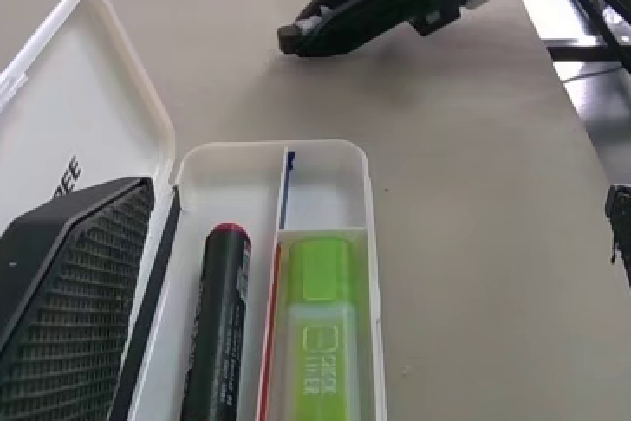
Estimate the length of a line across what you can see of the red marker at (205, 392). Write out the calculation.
Physical size ~ 1.7 cm
Edge pixels: (183, 390), (237, 396)
Apparent size = sqrt((237 - 183)**2 + (396 - 390)**2) = 54 px
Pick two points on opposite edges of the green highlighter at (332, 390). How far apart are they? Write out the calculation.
Physical size ~ 2.2 cm
Edge pixels: (289, 389), (358, 391)
Apparent size = sqrt((358 - 289)**2 + (391 - 389)**2) = 69 px
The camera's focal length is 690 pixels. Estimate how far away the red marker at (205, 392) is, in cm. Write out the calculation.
Depth = focal length * physical size / apparent size = 690 * 1.7 / 54 = 21.7 cm
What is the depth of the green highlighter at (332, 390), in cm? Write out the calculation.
Depth = focal length * physical size / apparent size = 690 * 2.2 / 69 = 22.0 cm
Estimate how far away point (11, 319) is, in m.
0.063
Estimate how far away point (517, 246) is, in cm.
27.4
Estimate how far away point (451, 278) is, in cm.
26.2
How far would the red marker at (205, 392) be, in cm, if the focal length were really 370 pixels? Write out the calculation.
Depth = focal length * physical size / apparent size = 370 * 1.7 / 54 = 11.6 cm
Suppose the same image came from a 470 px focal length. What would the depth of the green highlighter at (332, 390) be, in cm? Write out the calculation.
Depth = focal length * physical size / apparent size = 470 * 2.2 / 69 = 15.0 cm
